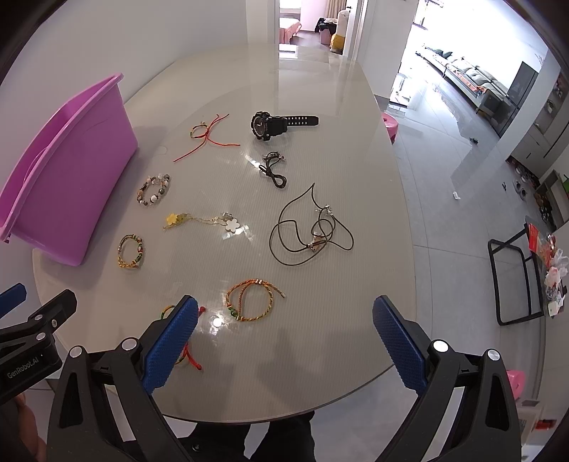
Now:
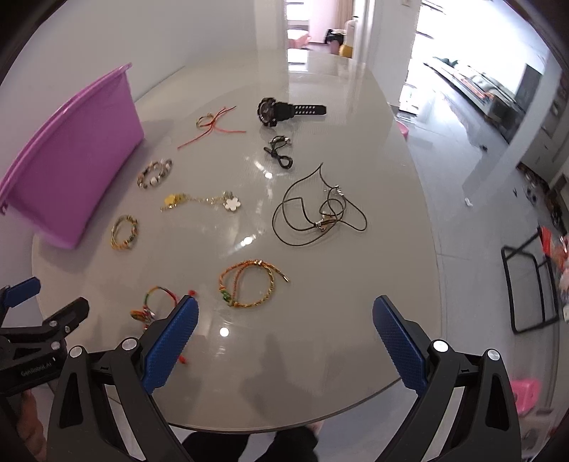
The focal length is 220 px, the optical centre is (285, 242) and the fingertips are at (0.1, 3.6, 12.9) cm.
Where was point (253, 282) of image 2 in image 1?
[255, 299]
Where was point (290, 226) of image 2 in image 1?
[285, 248]
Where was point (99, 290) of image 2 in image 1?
[111, 307]
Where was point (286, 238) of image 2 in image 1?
[282, 258]
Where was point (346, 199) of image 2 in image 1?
[335, 219]
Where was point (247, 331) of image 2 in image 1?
[253, 340]
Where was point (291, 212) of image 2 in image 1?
[286, 234]
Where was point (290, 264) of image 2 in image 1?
[286, 281]
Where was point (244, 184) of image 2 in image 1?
[242, 203]
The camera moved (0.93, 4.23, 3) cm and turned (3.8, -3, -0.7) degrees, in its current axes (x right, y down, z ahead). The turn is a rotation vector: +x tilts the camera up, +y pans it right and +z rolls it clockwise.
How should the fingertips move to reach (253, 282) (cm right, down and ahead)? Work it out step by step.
Same point in image 1: (255, 299)
Lens distortion: small
With the camera's turn undone = (255, 299) rotated by (-3.8, 3, 0.7) degrees = (265, 314)
Shift in y = 314 - 282 = 32 px
Pixels from centre = 314 - 242 = 72 px
Depth = (focal length * move down - pixels from centre * move ahead) / shift = (220 * 4.23 - 72 * 3) / 32 = (930.6 - 216) / 32 = 714.6 / 32 = 22.3 cm
Right of the camera = (x - centre x) * depth / focal length = (253 - 285) * 22.3 / 220 = -3.2 cm
Down from the camera = (y - centre y) * depth / focal length = (282 - 242) * 22.3 / 220 = 4.1 cm
Offset = (right, down, depth) - fingertips = (-3.2, 4.1, 22.3) - (0.1, 3.6, 12.9) = (-3.3, 0.5, 9.4) cm
If I closed now, would that point be between the fingertips? no
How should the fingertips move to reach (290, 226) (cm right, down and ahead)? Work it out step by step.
Same point in image 1: (285, 248)
Lens distortion: small
With the camera's turn undone = (285, 248) rotated by (-3.8, 3, 0.7) degrees = (296, 263)
Shift in y = 263 - 226 = 37 px
Pixels from centre = 263 - 242 = 21 px
Depth = (focal length * move down - pixels from centre * move ahead) / shift = (220 * 4.23 - 21 * 3) / 37 = (930.6 - 63) / 37 = 867.6 / 37 = 23.4 cm
Right of the camera = (x - centre x) * depth / focal length = (290 - 285) * 23.4 / 220 = 0.5 cm
Down from the camera = (y - centre y) * depth / focal length = (226 - 242) * 23.4 / 220 = -1.7 cm
Offset = (right, down, depth) - fingertips = (0.5, -1.7, 23.4) - (0.1, 3.6, 12.9) = (0.4, -5.3, 10.5) cm
If I closed now, would that point be between the fingertips? no
